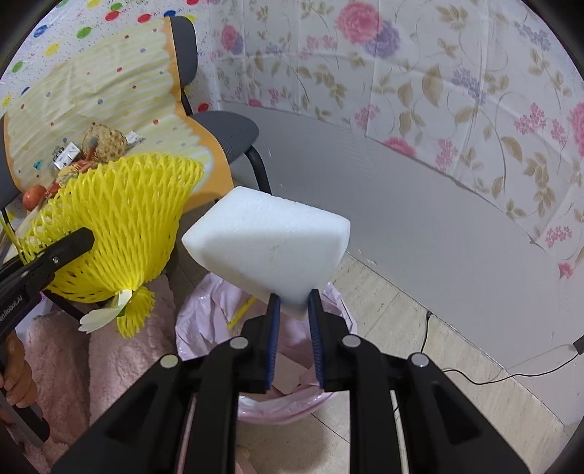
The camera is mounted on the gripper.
Would a small pan to the right move the grey board located at x=402, y=204 closer to the edge of the picture? Answer: no
Should the operator aim the camera further right or left to frame the pink bag located at x=204, y=310 in the middle? Answer: left
